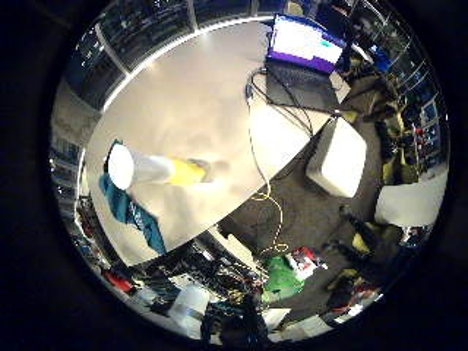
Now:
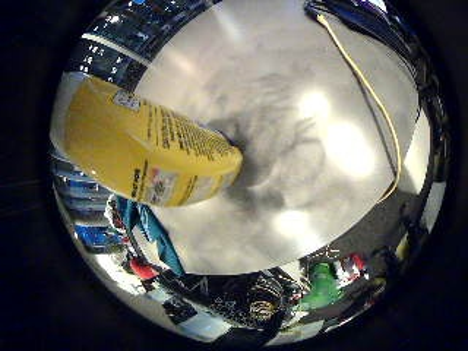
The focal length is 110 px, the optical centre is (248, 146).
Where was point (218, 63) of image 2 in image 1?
[190, 123]
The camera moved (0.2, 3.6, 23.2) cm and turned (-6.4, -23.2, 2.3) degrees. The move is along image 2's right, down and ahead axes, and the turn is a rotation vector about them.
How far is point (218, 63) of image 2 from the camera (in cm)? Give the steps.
In image 1: (190, 123)
Lens distortion: too large to triangulate
Estimated depth ≈ 17.2 cm
